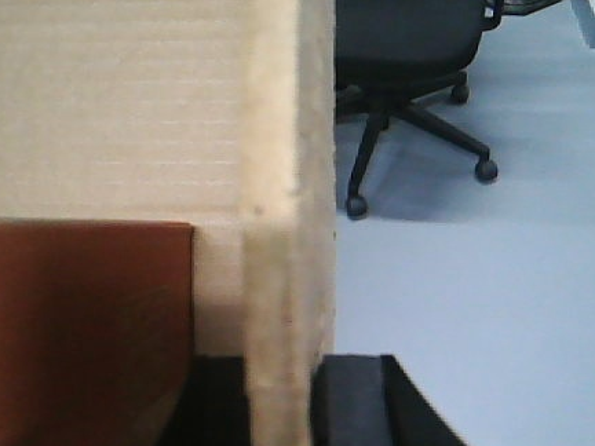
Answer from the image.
point (533, 152) to point (61, 2) dist (cm): 144
point (53, 198) to point (373, 359) dist (cm): 21
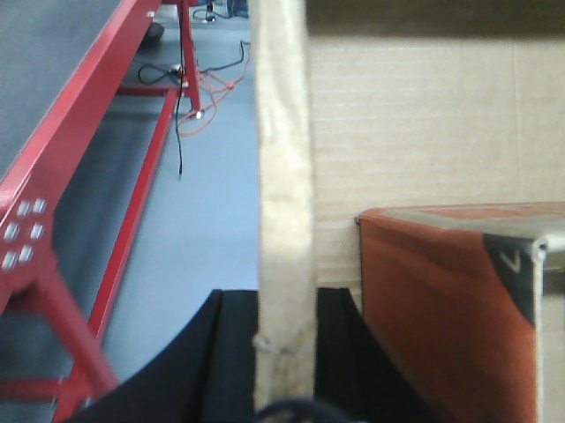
point (362, 41) to point (453, 314) dist (cm): 17
point (373, 44) to point (53, 265) dist (cm): 69
